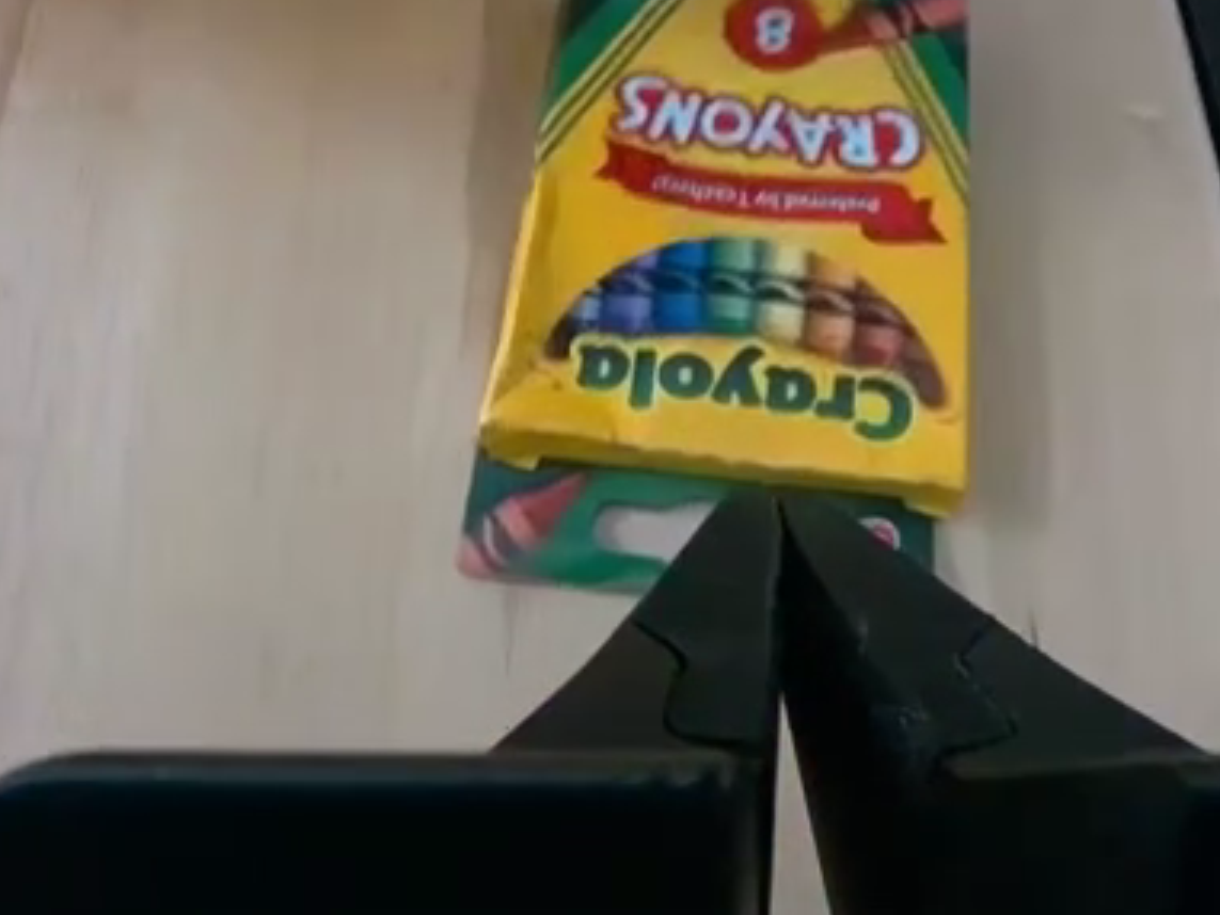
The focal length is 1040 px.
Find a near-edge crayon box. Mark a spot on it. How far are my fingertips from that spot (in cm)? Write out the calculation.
Where the fingertips would meet: pixel (766, 548), depth ≈ 11.0 cm
Near-edge crayon box: pixel (738, 289), depth ≈ 16.2 cm
Ahead = object depth - fingertip depth = 16.2 - 11.0 = 5.2 cm
Right of the fingertips ≈ 0.0 cm
Down from the fingertips ≈ -3.1 cm
Distance = sqrt(ahead^2 + right^2 + down^2) = sqrt(5.2^2 + 0.0^2 + (-3.1)^2) = 6.1 cm
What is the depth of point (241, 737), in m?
0.144
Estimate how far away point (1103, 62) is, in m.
0.198
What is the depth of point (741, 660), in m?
0.069
